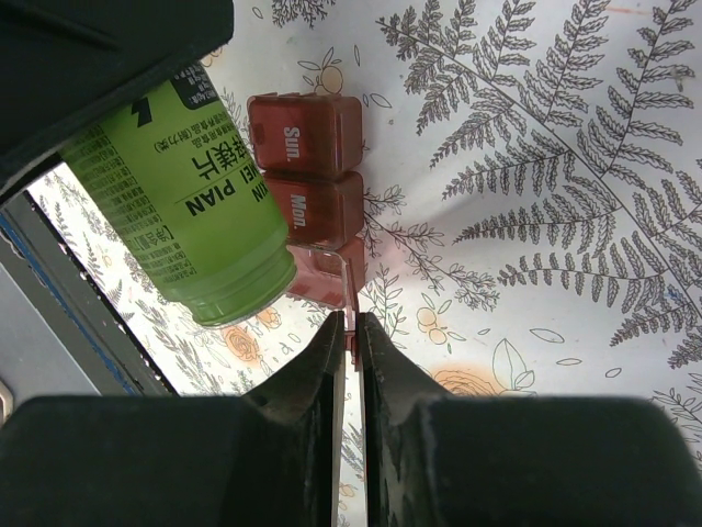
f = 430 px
> Is the green bottle left or right of the gripper, and by how much?
left by 50mm
> Distance from the jaw tips to the green bottle along the approach axis?
16mm
